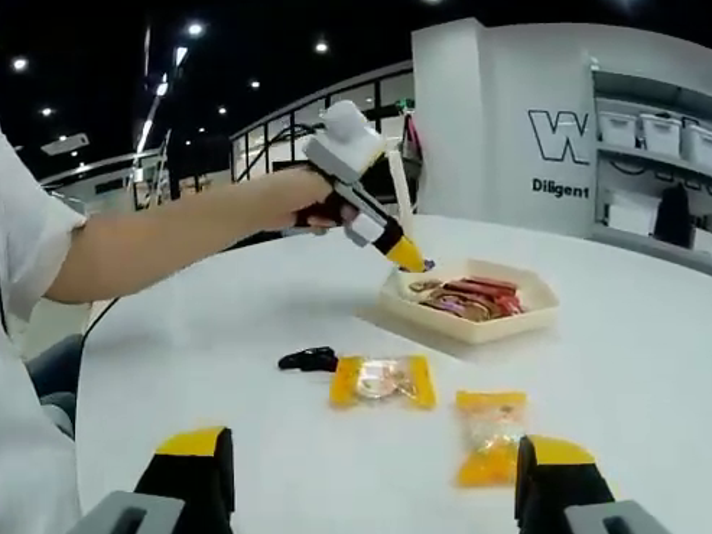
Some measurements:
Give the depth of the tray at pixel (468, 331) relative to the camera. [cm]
25
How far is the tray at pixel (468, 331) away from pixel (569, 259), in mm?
492
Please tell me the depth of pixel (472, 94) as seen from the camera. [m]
2.19
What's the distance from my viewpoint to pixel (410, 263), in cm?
32
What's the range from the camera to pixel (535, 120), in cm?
209
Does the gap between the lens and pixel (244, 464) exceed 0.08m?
Yes.
